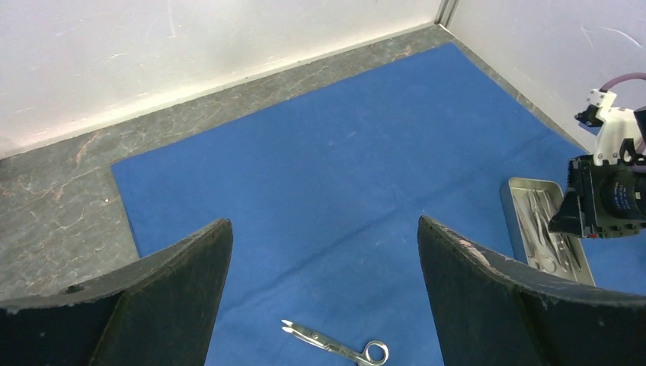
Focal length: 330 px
> What's the camera depth reading for point column 406, row 56? (Unit: m)
About 0.72 m.
> Give the 3D distance separating point column 406, row 56 and point column 193, row 338. (Unit: m)
About 0.73 m.
> Let me know the depth of point column 193, row 338. (Unit: m)
About 0.10 m.
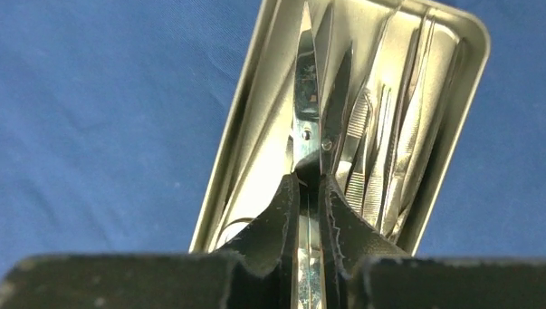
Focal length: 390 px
> What's the camera depth reading for point column 321, row 239? (Unit: m)
About 0.09 m.
> Give the 3D distance separating point column 244, row 101 and point column 165, row 227. (Unit: m)
About 0.07 m.
> Let me know the depth of point column 259, row 151. (Unit: m)
About 0.18 m.
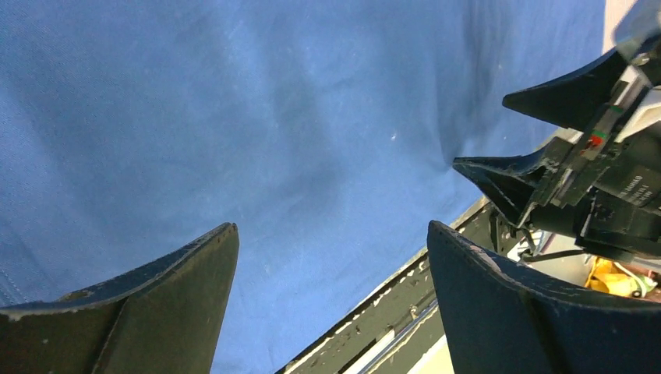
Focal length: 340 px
> What's the camera depth reading for point column 118, row 352? (Unit: m)
About 0.07 m.
> Give the 3D distance separating point column 118, row 352 and point column 341, row 44. (Unit: m)
About 0.22 m.
> Let me know the depth of point column 359, row 312. (Unit: m)
About 0.30 m.
